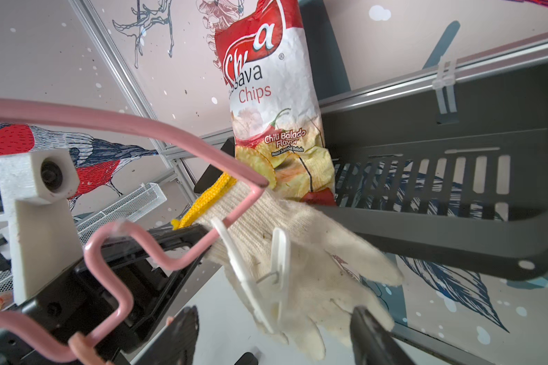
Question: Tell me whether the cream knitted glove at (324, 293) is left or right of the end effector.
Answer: right

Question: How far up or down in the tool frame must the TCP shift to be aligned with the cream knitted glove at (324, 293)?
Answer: 7.9 centimetres down

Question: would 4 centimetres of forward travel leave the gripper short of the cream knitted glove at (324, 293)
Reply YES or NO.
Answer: YES

